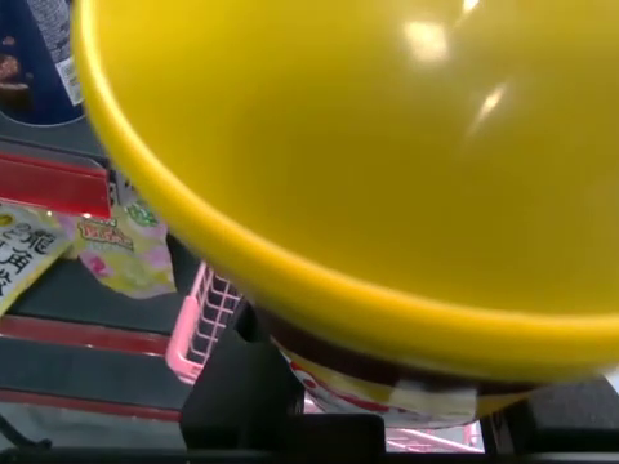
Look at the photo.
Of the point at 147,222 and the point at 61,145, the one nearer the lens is the point at 61,145.
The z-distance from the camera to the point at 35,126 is 30.6 cm.
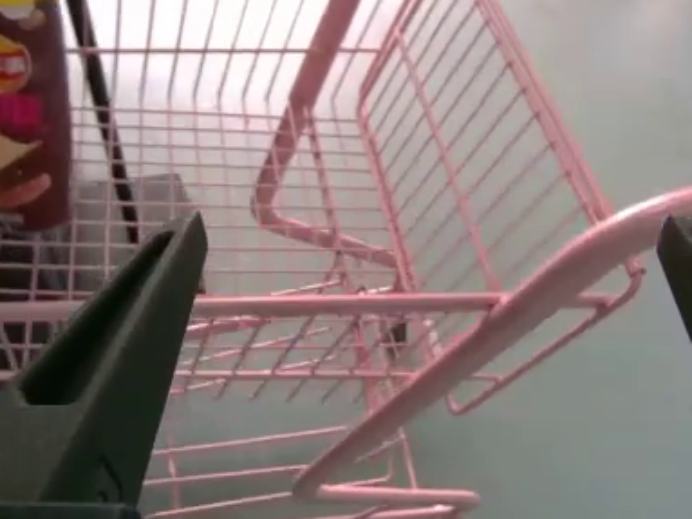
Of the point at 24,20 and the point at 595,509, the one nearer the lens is the point at 24,20.
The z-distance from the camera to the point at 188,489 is 90.4 cm.
